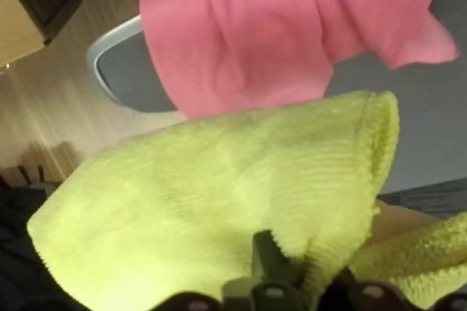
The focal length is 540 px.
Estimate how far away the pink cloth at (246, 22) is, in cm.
27.4
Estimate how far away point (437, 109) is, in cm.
86.7
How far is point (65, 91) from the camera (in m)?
0.74
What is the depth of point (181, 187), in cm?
18.1
